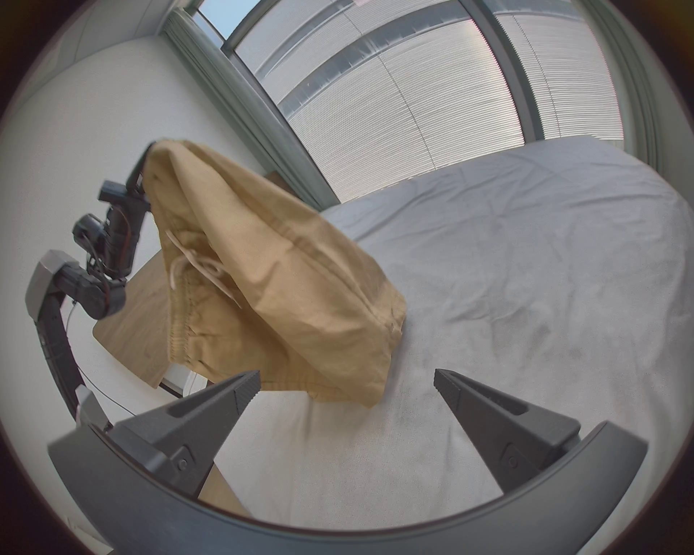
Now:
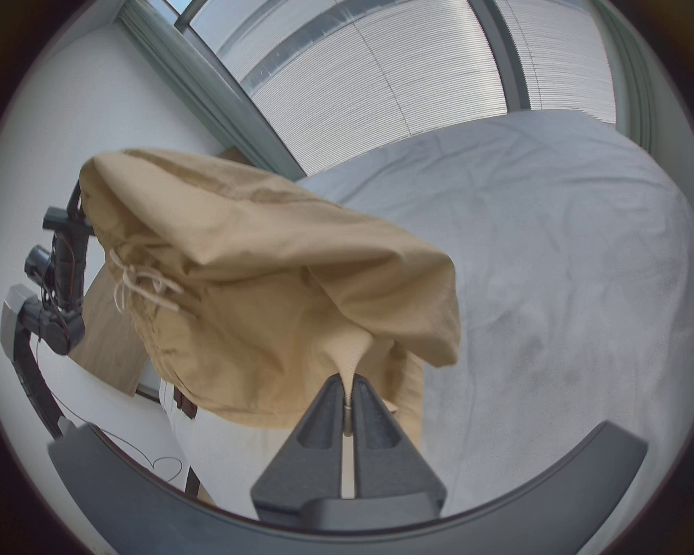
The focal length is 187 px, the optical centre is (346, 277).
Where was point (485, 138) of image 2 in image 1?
[503, 170]
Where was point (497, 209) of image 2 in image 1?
[512, 232]
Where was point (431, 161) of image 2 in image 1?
[457, 192]
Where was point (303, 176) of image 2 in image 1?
[337, 202]
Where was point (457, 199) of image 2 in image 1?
[479, 225]
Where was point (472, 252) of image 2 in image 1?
[492, 265]
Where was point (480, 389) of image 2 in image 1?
[503, 366]
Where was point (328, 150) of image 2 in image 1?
[361, 180]
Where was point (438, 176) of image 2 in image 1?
[463, 206]
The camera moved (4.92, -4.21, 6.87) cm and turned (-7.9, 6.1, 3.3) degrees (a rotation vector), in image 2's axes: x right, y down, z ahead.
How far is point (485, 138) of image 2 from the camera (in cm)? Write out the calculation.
Same point in image 1: (503, 170)
Lens distortion: too large to triangulate
Depth ≈ 43.9 cm
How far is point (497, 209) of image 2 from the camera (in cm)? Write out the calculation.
Same point in image 1: (512, 232)
Lens distortion: too large to triangulate
Depth ≈ 27.3 cm
